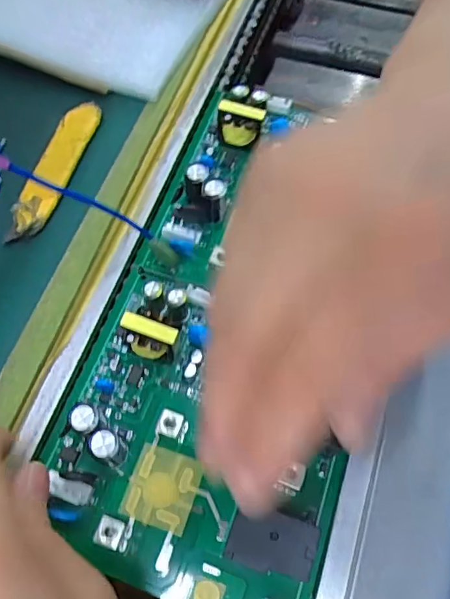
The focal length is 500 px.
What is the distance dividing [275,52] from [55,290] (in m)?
0.32

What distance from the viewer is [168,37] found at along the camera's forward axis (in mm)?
298

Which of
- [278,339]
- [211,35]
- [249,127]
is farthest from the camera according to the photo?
[211,35]

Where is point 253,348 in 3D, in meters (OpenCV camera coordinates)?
(0.007, 0.013, 0.131)

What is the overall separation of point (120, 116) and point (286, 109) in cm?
9.6

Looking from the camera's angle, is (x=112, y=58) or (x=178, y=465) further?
(x=112, y=58)

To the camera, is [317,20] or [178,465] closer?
[178,465]

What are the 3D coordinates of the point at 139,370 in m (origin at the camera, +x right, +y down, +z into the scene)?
(-0.039, 0.033, 0.227)

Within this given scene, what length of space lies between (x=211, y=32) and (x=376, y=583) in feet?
0.99

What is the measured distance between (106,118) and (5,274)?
0.11 m

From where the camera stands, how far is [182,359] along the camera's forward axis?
0.23 metres

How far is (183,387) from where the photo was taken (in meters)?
0.23

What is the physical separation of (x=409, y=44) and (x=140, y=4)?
0.655 ft

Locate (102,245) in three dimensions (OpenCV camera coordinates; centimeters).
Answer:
(-6.0, -2.6, 24.4)

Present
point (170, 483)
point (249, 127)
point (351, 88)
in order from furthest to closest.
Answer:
point (351, 88) → point (249, 127) → point (170, 483)

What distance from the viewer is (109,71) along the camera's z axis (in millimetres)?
282

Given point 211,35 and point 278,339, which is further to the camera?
point 211,35

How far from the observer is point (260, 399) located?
13.0cm

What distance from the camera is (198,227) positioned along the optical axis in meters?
0.26

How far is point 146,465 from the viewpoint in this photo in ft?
0.69

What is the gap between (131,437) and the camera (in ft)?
0.70

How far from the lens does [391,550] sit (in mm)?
190

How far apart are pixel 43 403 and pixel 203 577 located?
0.10m
